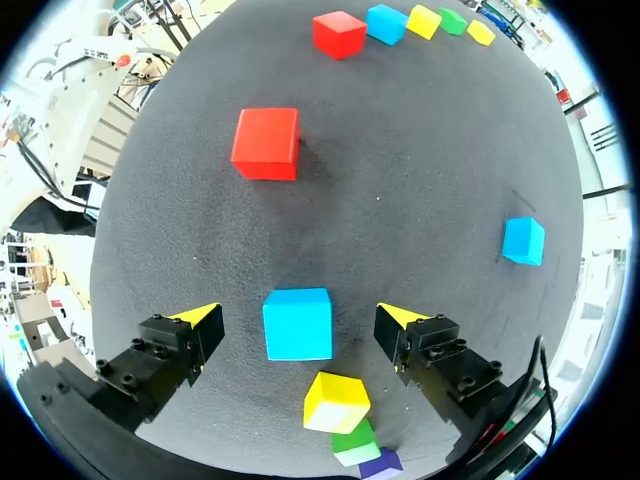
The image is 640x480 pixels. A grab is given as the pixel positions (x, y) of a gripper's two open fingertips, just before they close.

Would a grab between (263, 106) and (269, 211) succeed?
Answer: Yes

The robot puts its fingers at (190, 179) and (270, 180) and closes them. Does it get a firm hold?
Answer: No

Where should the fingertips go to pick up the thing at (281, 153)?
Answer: [[229, 153], [318, 152]]

